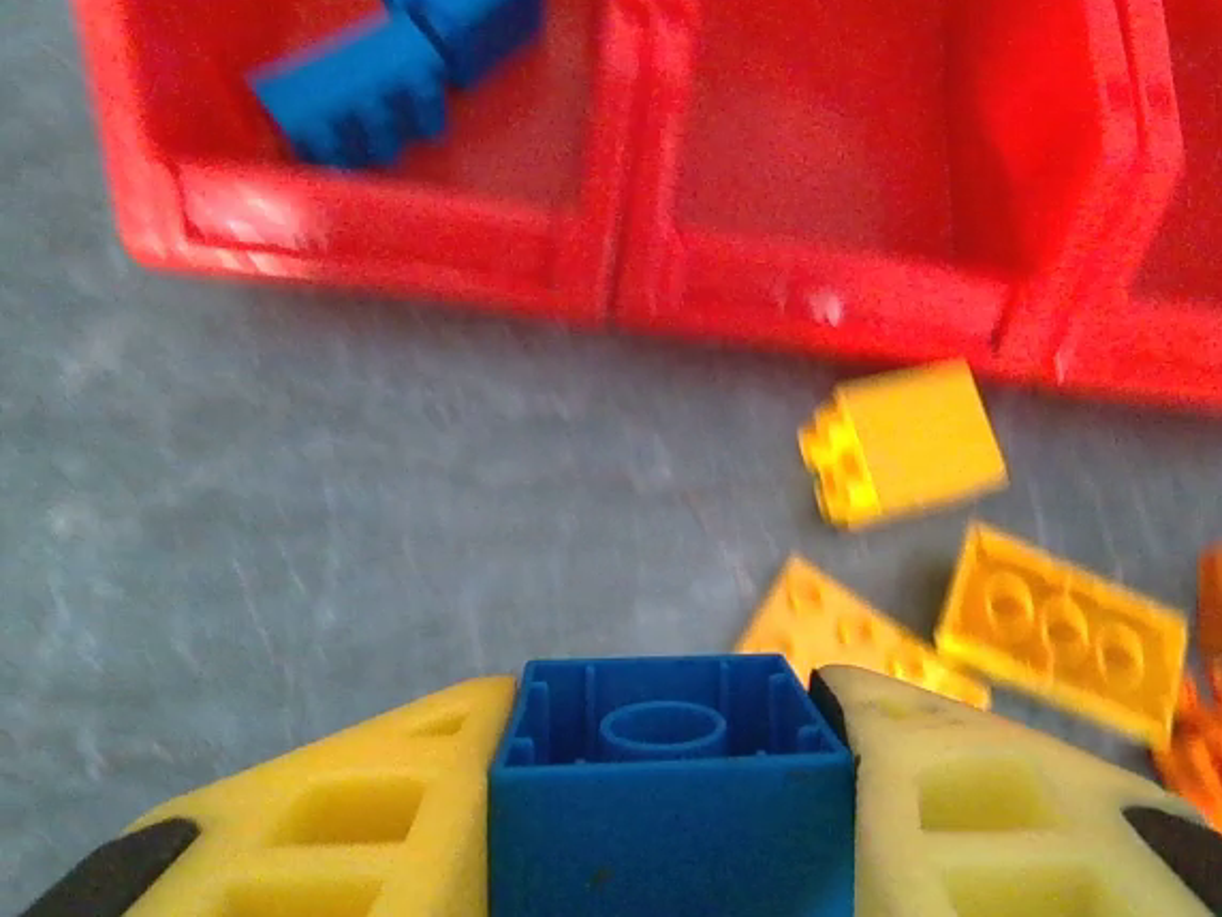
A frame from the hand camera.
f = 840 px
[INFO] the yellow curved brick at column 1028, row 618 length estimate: 0.06 meters.
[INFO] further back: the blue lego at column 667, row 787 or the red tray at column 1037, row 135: The red tray.
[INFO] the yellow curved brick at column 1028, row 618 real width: 0.04 meters.
